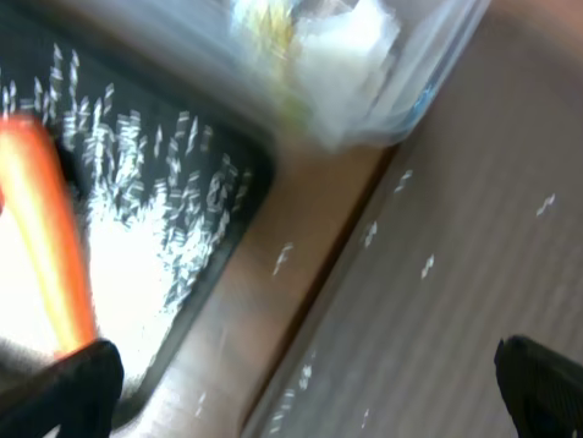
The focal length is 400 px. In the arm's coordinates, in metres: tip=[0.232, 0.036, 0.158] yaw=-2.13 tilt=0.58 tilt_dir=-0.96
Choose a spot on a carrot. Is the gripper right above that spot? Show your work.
Carrot: pixel (23, 167)
Spot straight below the gripper: (245, 289)
Gap right in the image ≈ -0.119 m
Gap up in the image ≈ 0.068 m
Image right, in the arm's axes = (cos(yaw), sin(yaw)) = (cos(-2.13), sin(-2.13)) = (-0.531, -0.848)
Image up, in the arm's axes = (-sin(yaw), cos(yaw)) = (0.848, -0.531)
Move = gap right × image right + gap up × image up = -0.119 × (-0.531, -0.848) + 0.068 × (0.848, -0.531) = (0.121, 0.065) m
New position = tip + move = (0.232, 0.036) + (0.121, 0.065) = (0.353, 0.101) m
Distance to move = √(0.121² + 0.065²) = 0.137 m
Lined up (within 0.02 m)? 0.137 ≥ 0.02, so no
